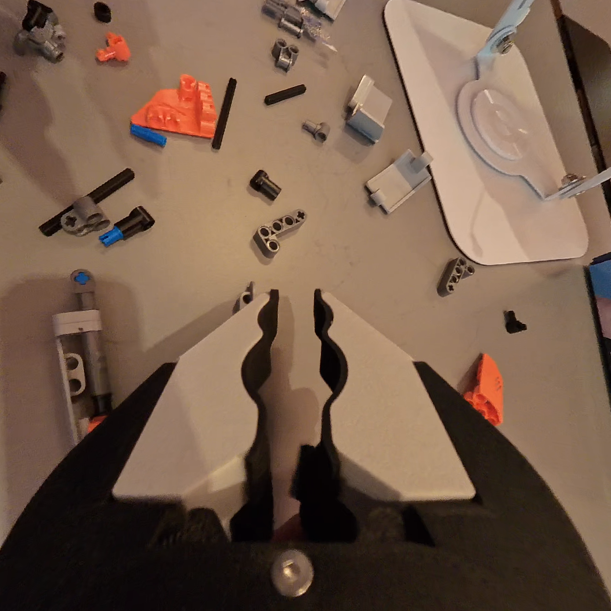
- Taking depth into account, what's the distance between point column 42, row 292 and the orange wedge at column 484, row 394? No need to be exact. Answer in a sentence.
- A string stretched from point column 42, row 292 to the orange wedge at column 484, row 394 would measure 221mm.
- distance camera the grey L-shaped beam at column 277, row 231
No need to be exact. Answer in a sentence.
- Along the camera's viewing axis, the grey L-shaped beam at column 277, row 231 is 189mm out.
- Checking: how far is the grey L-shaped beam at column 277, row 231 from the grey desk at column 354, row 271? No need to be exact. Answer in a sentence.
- The distance of the grey L-shaped beam at column 277, row 231 from the grey desk at column 354, row 271 is about 50mm.
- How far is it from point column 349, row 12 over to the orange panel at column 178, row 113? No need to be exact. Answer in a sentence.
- Between point column 349, row 12 and the orange panel at column 178, row 113, the distance is 176mm.
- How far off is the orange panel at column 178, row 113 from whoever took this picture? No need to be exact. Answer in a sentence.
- The distance between the camera and the orange panel at column 178, row 113 comes out to 181mm.
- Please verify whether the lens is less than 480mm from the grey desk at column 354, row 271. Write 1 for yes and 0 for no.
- 1
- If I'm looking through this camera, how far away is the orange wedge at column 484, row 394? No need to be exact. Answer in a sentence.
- The estimated depth of the orange wedge at column 484, row 394 from the camera is 200mm.
